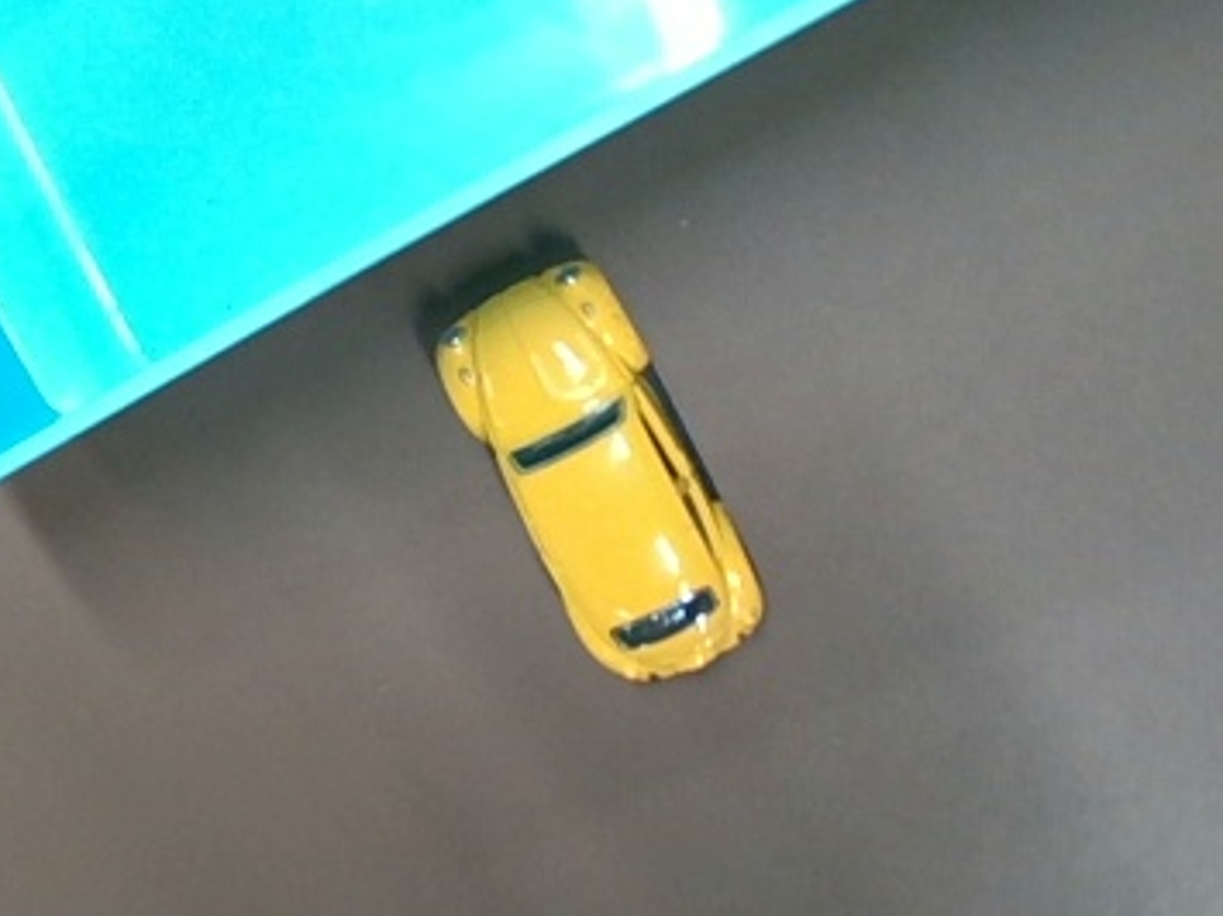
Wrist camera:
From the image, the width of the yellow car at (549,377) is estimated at 4.4 centimetres.
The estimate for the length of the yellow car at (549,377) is 10.4 centimetres.
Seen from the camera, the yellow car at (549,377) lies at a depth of 31.8 centimetres.
